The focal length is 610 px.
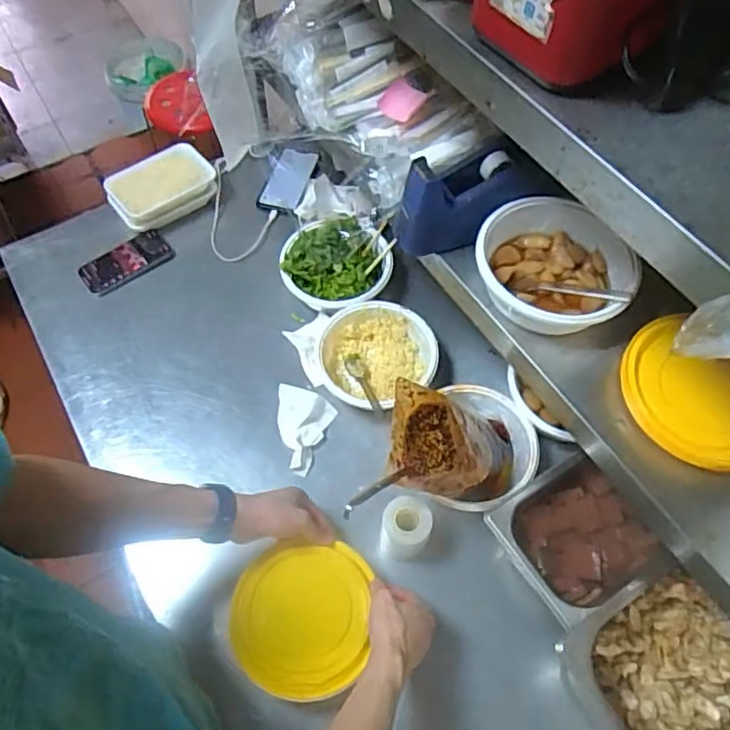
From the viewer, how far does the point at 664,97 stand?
475 mm

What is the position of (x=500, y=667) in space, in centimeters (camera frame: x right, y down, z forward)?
(16.0, 35.7, 72.3)

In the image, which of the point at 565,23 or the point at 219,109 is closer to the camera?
the point at 565,23

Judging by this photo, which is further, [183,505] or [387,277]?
[387,277]

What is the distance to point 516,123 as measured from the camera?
1.661 feet

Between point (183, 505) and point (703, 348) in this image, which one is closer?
point (703, 348)

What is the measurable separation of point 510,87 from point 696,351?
0.273 m

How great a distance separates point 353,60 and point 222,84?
192 millimetres

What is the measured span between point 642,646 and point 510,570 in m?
0.162

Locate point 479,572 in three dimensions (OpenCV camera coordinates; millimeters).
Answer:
(143, 259, 764)

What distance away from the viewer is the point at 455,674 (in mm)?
719

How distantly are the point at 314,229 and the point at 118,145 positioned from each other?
1920 millimetres

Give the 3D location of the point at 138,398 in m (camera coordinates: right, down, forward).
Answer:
(-0.334, 0.049, 0.902)

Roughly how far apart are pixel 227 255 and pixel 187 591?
1.843 feet

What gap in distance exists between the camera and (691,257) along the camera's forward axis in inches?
16.33

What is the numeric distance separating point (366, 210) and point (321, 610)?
0.620 meters

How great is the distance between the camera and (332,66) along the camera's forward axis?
2.744 feet

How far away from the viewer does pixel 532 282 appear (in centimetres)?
68.5

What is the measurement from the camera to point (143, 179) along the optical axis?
1.054m

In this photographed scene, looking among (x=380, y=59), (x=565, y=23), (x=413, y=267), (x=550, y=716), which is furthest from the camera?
(x=413, y=267)

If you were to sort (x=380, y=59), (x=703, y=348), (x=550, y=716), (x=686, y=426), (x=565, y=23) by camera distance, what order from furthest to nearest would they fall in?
(x=380, y=59)
(x=550, y=716)
(x=686, y=426)
(x=565, y=23)
(x=703, y=348)

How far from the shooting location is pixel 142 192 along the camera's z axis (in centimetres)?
104.5

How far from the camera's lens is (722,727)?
0.669m
